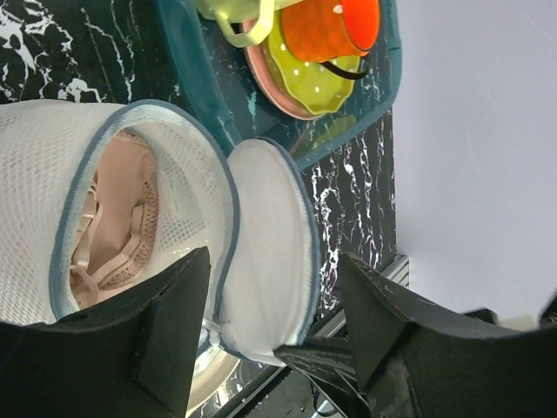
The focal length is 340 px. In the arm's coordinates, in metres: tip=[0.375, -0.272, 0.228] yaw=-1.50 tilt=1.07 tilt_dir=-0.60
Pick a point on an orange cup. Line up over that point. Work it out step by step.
Orange cup: pixel (322, 30)
Spot straight below the gripper: (106, 218)
Error right in the picture ~ 0.205 m
Error up in the picture ~ 0.192 m
Picture right, in the arm's axes = (cos(yaw), sin(yaw)) = (cos(-1.50), sin(-1.50)) = (0.071, -0.997)
Picture up, in the arm's axes = (-sin(yaw), cos(yaw)) = (0.997, 0.071)
Move = error right * picture right + error up * picture up = 0.205 * (0.071, -0.997) + 0.192 * (0.997, 0.071) = (0.206, -0.191) m
Goal = tip + move = (0.375, -0.272) + (0.206, -0.191) = (0.581, -0.463) m
Distance to move = sqrt(0.206**2 + (-0.191)**2) = 0.281 m
Lined up already (within 0.02 m)? 0.281 >= 0.02, so no
